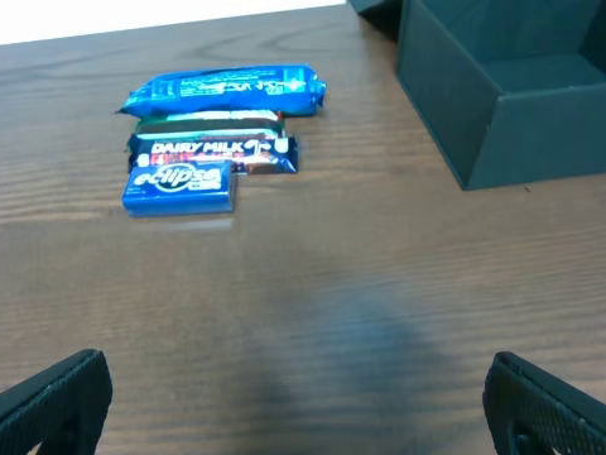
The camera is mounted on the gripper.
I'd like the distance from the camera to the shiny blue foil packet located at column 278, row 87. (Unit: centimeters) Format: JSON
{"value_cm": 35.2}
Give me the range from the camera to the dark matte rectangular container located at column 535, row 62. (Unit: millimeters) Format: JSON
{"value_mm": 415}
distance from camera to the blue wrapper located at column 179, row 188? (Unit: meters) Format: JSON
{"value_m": 0.296}
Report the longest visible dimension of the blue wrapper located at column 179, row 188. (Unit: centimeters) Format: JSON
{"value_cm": 8.1}
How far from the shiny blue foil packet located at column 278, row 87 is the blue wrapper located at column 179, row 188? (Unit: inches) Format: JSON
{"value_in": 5.0}
